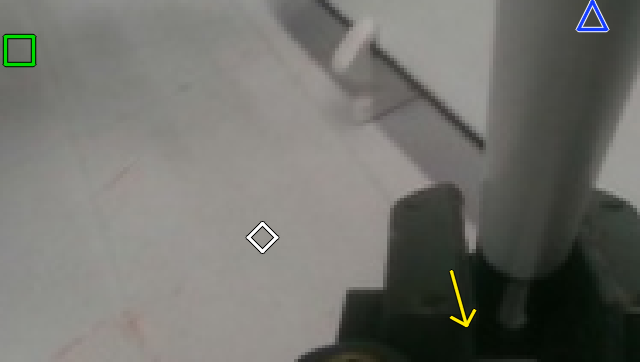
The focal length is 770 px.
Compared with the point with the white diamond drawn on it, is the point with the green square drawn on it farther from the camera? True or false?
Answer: true
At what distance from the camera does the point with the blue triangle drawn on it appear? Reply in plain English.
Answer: About 0.051 metres.
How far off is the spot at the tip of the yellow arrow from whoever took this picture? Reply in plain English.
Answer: 0.074 metres or so.
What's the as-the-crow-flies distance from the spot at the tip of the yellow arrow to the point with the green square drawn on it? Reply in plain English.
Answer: It's about 0.386 metres.
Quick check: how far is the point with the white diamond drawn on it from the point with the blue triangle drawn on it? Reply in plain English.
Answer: It comes to 0.222 metres.
